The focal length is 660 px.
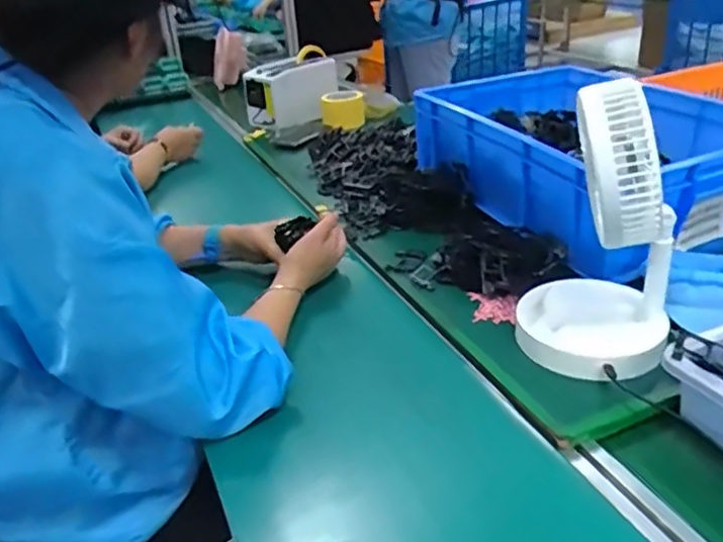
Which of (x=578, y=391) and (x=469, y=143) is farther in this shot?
(x=469, y=143)

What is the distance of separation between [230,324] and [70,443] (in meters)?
0.21

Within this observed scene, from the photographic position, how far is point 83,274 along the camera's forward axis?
56.8cm

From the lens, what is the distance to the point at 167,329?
0.59 metres

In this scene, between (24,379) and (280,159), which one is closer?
(24,379)

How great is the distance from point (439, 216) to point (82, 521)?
24.68 inches

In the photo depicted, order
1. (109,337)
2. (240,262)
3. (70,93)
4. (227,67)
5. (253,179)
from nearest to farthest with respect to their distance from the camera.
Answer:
(109,337) → (70,93) → (240,262) → (253,179) → (227,67)

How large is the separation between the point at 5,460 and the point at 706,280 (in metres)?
0.75

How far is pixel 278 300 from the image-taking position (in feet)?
2.70

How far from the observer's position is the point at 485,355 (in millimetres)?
742

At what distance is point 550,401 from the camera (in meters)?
0.67

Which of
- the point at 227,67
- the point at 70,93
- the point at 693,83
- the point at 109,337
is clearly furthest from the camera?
the point at 227,67

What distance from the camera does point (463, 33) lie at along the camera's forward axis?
254.2 centimetres

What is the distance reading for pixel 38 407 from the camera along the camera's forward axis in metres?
0.66

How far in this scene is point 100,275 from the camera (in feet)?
1.85

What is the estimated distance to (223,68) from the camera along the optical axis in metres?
1.81

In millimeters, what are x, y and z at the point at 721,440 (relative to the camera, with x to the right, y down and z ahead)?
(321, 151, 590)

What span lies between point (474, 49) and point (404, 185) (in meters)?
1.77

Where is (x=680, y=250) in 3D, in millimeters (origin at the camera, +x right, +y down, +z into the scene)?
(405, -26, 841)

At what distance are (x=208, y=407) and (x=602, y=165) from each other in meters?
0.42

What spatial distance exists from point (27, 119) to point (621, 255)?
66.8 centimetres

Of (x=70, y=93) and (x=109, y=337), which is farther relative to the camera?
(x=70, y=93)

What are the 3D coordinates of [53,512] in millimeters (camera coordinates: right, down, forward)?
(-335, 262, 707)
